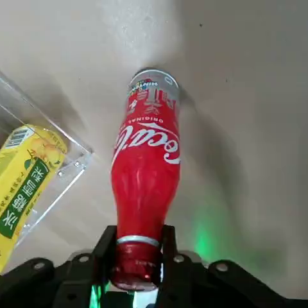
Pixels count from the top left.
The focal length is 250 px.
(1) Planning a pinch grasp on the bottle at [145, 183]: how wide is it, in m?
Solution: 0.044 metres
